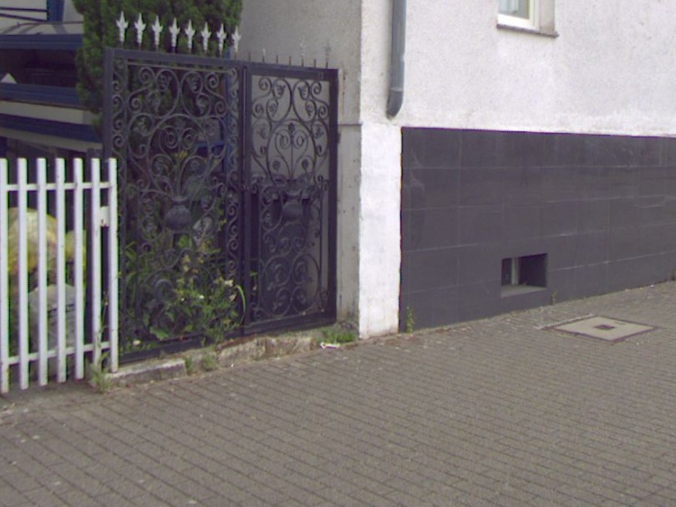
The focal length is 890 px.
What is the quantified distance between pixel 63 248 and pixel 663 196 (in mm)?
6857

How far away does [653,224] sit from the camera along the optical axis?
9432mm

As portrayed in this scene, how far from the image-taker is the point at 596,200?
8566 millimetres

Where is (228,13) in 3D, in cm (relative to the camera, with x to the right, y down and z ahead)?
(-86, -182, 684)

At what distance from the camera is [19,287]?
5.20 m

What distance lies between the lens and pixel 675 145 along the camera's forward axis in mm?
9701

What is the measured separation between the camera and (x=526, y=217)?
778cm

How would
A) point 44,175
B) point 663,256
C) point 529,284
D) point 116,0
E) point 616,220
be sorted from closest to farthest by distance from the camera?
point 44,175, point 116,0, point 529,284, point 616,220, point 663,256

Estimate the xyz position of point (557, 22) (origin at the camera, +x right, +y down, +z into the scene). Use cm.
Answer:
(195, -198, 792)

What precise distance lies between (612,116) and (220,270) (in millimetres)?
4613

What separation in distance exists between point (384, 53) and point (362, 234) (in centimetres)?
126

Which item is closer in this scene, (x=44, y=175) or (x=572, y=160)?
(x=44, y=175)

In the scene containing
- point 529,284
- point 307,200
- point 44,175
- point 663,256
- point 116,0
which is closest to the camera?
point 44,175

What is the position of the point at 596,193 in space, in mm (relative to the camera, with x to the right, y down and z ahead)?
(2427, -559, 8603)

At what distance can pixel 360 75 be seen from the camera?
6.23 m

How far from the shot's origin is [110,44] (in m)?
4.90

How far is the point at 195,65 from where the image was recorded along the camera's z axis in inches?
214

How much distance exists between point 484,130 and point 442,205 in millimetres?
779

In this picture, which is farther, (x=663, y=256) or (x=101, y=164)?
(x=663, y=256)

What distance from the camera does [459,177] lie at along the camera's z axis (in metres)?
7.10

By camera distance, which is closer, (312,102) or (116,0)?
(116,0)

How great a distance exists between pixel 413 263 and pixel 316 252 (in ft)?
2.38

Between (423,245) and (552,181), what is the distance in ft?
5.94
